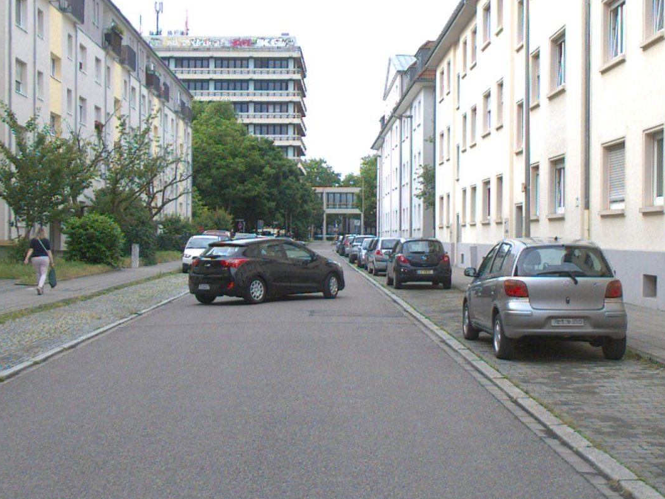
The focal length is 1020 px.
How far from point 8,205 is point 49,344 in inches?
1151

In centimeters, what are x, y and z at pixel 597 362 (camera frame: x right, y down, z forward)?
(332, 134, 1272)

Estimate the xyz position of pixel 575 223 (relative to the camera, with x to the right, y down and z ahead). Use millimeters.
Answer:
(5851, -593, 24439)

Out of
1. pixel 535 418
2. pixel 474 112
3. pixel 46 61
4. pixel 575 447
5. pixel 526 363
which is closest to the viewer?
pixel 575 447

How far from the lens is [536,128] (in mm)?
28834

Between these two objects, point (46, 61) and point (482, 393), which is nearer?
point (482, 393)

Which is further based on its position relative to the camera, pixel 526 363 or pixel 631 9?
pixel 631 9

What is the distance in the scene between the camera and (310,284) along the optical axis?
24150 mm

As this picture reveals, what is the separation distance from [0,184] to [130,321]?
2539 cm

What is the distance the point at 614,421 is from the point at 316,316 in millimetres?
10812

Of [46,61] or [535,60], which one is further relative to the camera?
[46,61]

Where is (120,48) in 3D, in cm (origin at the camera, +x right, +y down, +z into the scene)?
(-1343, -1219, 6445)

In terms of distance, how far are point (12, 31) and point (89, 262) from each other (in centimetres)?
1082

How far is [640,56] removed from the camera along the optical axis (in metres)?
20.2

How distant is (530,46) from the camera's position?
2937 cm

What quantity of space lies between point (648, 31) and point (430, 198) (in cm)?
3765

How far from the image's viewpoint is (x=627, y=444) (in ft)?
25.0

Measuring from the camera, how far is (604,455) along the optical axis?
719cm

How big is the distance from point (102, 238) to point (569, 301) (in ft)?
94.1

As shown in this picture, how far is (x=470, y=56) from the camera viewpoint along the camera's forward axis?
42075 mm

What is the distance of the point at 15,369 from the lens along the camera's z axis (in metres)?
12.2

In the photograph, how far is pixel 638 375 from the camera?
37.6 ft

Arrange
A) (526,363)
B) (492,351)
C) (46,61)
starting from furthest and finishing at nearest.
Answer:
(46,61) > (492,351) > (526,363)
